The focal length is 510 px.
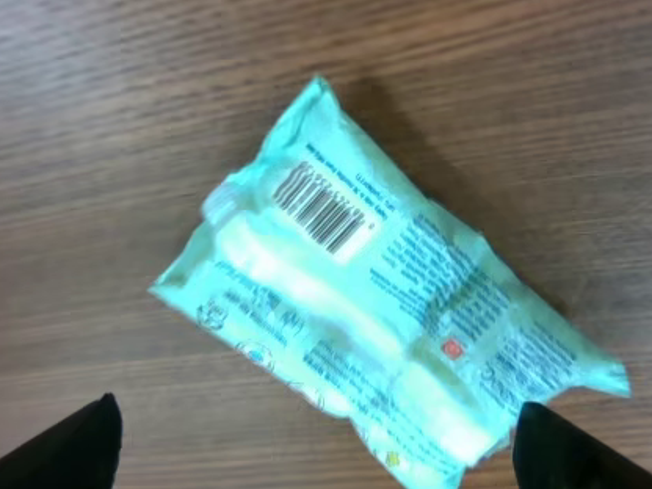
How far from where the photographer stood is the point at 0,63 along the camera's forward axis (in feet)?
0.505

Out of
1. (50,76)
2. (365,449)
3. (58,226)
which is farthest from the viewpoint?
(365,449)

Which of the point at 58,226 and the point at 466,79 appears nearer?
the point at 466,79

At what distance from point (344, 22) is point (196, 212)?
7.4 cm

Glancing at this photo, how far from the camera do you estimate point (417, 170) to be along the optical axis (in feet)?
0.502

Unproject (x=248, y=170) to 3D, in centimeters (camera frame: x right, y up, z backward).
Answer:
(-2.1, 2.0, -13.8)

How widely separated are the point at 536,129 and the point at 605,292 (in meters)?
0.058

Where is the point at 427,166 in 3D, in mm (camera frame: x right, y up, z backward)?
(30, 23, -152)

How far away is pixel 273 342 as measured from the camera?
0.148 m

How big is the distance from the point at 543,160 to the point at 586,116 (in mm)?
16

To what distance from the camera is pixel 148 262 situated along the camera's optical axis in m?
0.176

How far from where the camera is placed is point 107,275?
180mm

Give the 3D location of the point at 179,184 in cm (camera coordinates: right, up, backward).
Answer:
(-4.7, 2.0, -16.3)

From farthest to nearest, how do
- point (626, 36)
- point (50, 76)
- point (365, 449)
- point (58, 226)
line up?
point (365, 449)
point (58, 226)
point (50, 76)
point (626, 36)

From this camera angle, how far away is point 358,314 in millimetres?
142

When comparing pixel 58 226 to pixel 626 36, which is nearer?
pixel 626 36

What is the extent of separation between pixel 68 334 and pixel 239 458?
0.084 meters

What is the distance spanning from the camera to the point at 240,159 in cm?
15.8

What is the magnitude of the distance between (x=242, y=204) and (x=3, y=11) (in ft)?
0.309

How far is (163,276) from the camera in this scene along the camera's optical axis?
0.152 metres

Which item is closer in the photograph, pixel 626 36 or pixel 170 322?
pixel 626 36

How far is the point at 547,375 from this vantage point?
0.144m

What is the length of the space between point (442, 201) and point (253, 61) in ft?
0.229
